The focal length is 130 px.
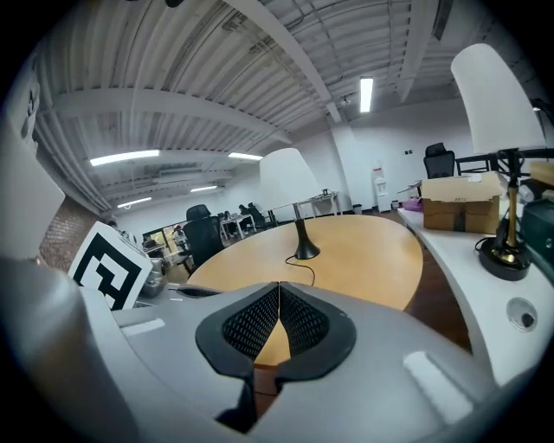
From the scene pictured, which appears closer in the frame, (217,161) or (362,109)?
(362,109)

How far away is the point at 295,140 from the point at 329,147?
1126mm

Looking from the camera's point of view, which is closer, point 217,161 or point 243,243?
point 243,243

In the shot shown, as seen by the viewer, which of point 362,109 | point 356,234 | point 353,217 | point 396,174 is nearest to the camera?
point 356,234

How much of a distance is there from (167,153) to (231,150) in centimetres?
196.6

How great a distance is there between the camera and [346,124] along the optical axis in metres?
2.837

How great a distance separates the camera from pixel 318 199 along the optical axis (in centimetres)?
315.7

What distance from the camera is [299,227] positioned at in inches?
17.67

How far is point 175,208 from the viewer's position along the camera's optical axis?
436.6cm

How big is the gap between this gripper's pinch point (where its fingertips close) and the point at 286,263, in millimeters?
351

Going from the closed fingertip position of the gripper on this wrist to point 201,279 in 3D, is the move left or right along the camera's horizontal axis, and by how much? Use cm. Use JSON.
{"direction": "left", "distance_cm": 30.5}

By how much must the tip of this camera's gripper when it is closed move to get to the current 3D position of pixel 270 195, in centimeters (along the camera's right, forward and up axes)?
(-1.6, 27.4, 11.6)

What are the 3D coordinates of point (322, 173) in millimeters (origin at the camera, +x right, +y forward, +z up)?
(1357, 3785, 1325)

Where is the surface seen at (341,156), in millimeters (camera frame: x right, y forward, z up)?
(1736, 3190, 1660)

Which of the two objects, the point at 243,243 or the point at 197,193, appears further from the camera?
the point at 197,193

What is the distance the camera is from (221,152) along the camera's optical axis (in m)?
3.628

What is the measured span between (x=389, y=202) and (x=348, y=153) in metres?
1.653

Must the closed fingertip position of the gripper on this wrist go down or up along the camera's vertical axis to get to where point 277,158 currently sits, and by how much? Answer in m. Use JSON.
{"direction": "up", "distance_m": 0.223}

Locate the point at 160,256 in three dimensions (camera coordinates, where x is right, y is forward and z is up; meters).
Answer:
(-4.155, 3.552, -1.419)

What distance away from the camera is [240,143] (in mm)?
3567

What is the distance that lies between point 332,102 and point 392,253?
121.02 inches

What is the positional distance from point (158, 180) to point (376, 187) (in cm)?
615.7

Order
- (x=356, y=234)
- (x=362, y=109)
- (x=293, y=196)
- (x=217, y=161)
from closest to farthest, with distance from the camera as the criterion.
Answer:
1. (x=293, y=196)
2. (x=356, y=234)
3. (x=362, y=109)
4. (x=217, y=161)

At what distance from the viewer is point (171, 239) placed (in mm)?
4073

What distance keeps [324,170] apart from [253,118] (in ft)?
8.018

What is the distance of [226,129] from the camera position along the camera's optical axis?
2676 millimetres

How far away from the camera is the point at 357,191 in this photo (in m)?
3.248
